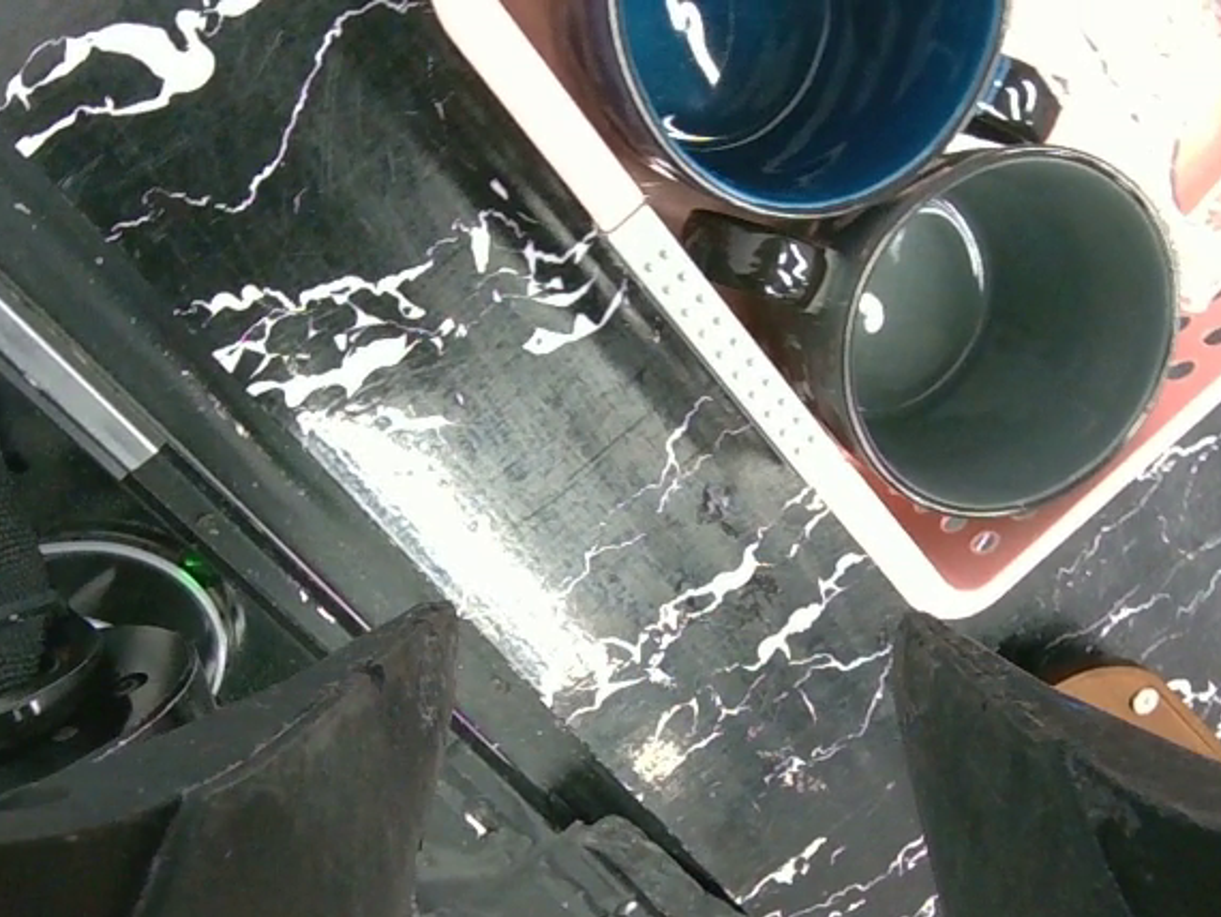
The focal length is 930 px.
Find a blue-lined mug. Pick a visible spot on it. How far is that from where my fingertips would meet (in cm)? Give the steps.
Where the fingertips would meet: at (668, 634), depth ≈ 14.9 cm
Blue-lined mug: at (785, 101), depth ≈ 25.9 cm
Ahead = object depth - fingertip depth = 25.9 - 14.9 = 11.0 cm
Right of the fingertips ≈ 3.1 cm
Down from the fingertips ≈ -13.6 cm
Distance = √(ahead² + right² + down²) = √(11.0² + 3.1² + (-13.6)²) = 17.8 cm
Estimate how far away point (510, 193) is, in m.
0.262
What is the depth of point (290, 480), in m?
0.278
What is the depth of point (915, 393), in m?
0.315
